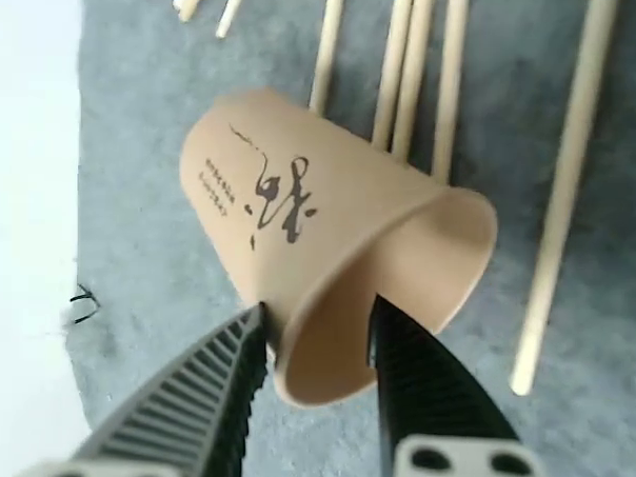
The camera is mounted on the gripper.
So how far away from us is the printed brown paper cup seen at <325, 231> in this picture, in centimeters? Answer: 12.4
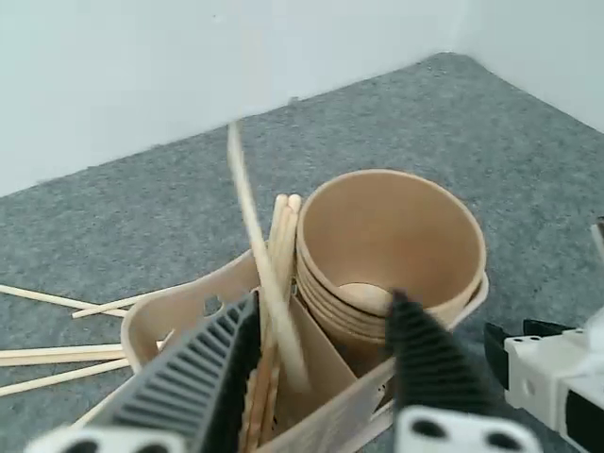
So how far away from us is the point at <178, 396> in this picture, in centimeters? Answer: 8.6
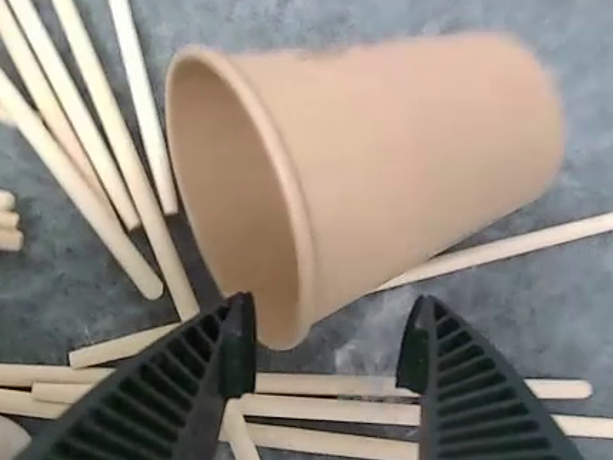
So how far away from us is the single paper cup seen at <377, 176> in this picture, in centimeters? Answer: 13.9
